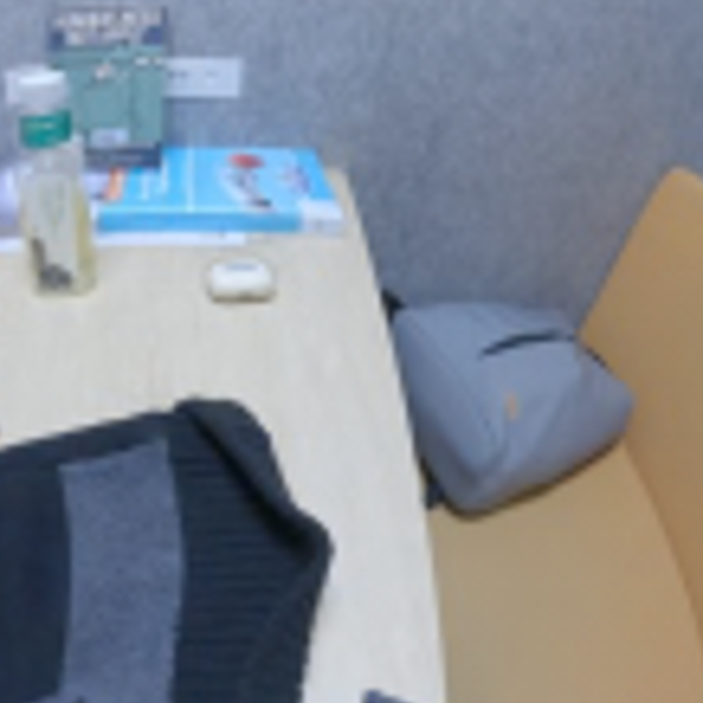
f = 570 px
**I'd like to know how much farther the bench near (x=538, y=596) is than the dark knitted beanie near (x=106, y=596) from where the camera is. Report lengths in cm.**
39.9

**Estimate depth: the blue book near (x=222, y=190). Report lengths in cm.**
60.1

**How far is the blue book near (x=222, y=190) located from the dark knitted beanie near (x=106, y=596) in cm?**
46.7

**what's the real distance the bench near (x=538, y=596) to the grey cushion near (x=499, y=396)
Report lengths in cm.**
25.9

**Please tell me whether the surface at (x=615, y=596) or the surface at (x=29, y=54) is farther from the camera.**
surface at (x=615, y=596)

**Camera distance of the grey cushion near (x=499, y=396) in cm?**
67.8

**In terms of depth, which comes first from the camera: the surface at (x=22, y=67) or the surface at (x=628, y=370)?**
surface at (x=22, y=67)

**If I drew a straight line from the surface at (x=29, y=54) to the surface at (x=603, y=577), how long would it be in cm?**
100.6

